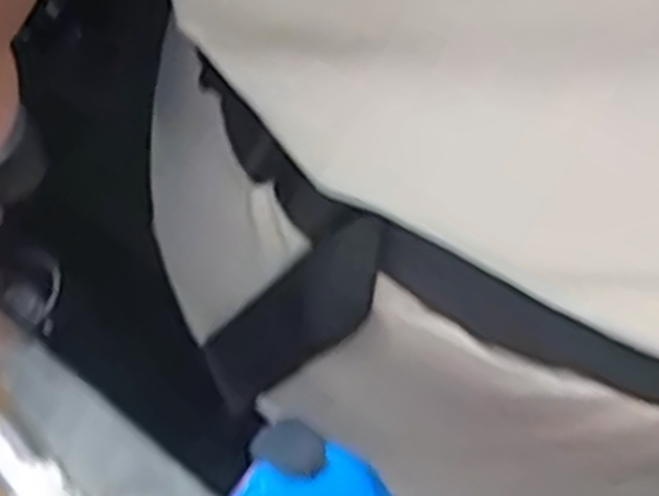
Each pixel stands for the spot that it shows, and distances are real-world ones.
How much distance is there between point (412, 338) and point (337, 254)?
3.8 centimetres

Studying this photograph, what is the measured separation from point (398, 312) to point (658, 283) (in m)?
0.08

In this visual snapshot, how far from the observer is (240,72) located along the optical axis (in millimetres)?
311

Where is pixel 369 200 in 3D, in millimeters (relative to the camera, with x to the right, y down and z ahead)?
(11, -14, 302)

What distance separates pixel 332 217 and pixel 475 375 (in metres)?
0.07

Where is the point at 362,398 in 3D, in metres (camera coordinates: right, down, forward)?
(0.011, 0.054, 0.378)

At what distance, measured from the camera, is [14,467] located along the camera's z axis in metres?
0.24

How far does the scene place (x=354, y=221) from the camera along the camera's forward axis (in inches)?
12.61

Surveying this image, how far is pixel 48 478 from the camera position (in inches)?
9.47

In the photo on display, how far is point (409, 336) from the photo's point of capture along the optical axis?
340 millimetres

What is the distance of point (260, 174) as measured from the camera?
1.121ft

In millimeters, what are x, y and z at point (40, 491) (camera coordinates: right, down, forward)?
(-68, 57, 239)

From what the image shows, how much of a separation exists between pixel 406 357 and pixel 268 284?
2.14 inches

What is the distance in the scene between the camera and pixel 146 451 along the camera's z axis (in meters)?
0.66

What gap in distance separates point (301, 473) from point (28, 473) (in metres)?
0.07

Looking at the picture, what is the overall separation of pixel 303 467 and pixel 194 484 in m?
0.39

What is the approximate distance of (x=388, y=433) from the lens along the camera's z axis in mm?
398

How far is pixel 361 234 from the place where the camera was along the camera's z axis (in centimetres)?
32.1
